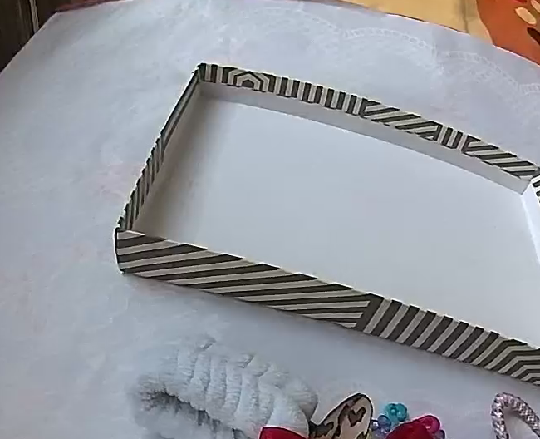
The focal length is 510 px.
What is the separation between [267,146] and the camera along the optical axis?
41.6 centimetres

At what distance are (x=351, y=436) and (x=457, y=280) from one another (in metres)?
0.18

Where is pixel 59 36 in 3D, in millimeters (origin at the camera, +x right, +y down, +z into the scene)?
(-210, -210, 500)

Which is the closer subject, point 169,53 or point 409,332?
point 409,332

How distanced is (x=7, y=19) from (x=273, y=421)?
2.122ft

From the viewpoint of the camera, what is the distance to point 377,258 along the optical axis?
348mm

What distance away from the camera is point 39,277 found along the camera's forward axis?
0.28 meters

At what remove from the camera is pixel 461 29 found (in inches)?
21.98

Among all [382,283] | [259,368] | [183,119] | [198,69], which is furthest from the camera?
[198,69]

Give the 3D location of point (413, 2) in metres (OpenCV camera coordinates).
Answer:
(0.183, -0.270, 0.572)

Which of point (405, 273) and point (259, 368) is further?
point (405, 273)

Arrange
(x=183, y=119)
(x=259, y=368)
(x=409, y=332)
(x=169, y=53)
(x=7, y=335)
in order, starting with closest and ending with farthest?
(x=259, y=368) → (x=7, y=335) → (x=409, y=332) → (x=183, y=119) → (x=169, y=53)

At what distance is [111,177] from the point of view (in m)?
0.36

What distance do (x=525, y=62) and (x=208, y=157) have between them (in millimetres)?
433

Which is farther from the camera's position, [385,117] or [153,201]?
[385,117]

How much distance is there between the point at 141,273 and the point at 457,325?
0.612 feet

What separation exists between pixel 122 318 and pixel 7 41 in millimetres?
540

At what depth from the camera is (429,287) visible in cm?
34.1

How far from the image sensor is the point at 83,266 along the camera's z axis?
29.3cm

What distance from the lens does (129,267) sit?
0.29 metres

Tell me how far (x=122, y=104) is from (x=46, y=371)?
0.26m

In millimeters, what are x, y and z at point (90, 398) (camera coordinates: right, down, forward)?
(-90, 89, 233)

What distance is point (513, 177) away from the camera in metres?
0.46
